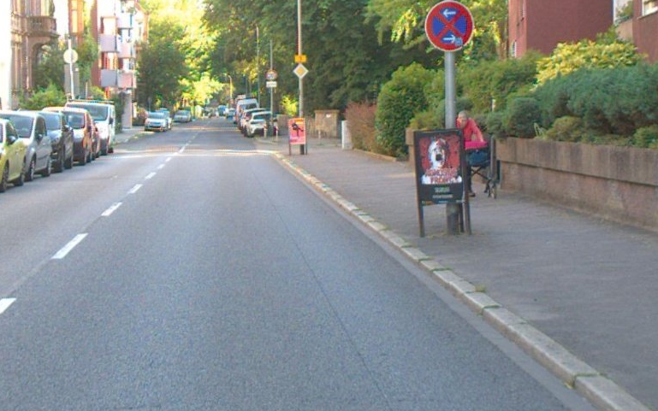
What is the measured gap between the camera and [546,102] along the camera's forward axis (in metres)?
22.2

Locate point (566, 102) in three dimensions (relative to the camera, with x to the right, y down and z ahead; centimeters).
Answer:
(357, -149, 2107)

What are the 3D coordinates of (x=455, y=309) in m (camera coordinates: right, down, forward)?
(1.00, 0.79, 11.14)

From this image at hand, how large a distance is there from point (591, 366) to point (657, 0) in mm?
20038

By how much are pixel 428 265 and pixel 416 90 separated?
2602 centimetres

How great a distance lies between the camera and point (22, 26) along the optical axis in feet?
225

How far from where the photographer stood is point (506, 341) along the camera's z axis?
972 cm

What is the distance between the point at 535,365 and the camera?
878 centimetres

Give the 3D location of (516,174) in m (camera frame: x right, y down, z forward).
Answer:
(3.23, -0.51, 24.19)

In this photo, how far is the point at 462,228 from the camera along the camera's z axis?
17.3 metres

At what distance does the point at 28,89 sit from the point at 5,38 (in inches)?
362

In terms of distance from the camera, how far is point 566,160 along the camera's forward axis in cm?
2036

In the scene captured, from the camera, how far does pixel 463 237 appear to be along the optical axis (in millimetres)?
16310

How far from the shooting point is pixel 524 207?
20.6m

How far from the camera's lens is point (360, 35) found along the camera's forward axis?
2823 inches
